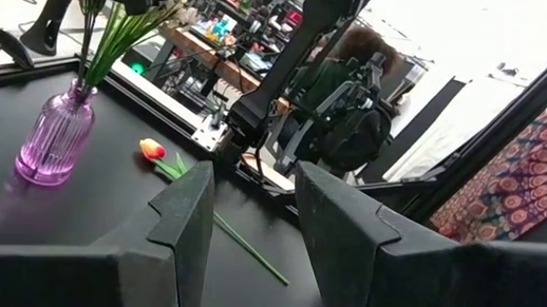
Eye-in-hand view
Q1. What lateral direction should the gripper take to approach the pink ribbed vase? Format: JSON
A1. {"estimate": "left"}

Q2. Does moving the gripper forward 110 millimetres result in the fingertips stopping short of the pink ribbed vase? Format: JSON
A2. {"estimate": true}

